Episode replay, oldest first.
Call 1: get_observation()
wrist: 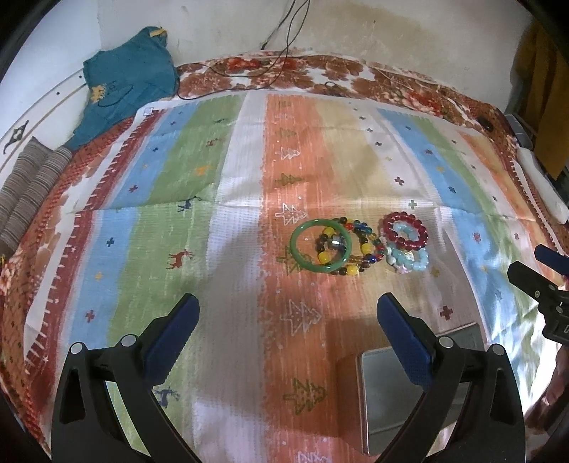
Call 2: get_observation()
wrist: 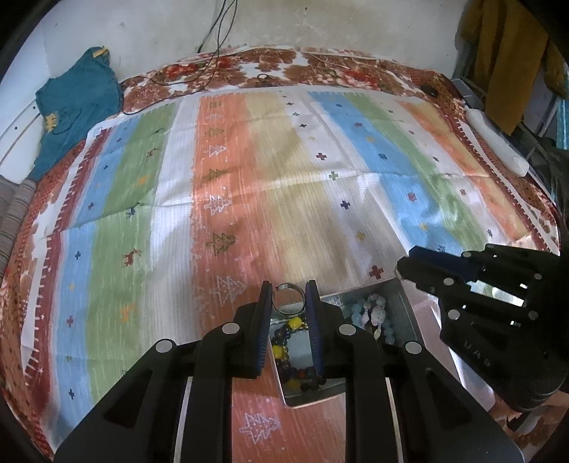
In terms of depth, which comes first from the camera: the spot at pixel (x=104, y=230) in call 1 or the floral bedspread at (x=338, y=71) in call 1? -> The spot at pixel (x=104, y=230) in call 1
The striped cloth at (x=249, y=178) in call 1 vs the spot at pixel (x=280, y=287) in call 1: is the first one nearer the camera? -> No
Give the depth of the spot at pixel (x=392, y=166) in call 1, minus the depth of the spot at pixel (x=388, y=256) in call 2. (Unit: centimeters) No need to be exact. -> 8 cm
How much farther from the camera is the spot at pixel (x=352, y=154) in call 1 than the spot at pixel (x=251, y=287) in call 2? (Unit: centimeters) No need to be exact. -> 12 cm
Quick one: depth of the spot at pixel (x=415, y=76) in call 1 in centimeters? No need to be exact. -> 64 cm
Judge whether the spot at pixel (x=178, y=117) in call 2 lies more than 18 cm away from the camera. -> Yes
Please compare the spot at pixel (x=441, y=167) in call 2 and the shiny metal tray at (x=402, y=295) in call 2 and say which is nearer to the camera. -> The shiny metal tray at (x=402, y=295) in call 2
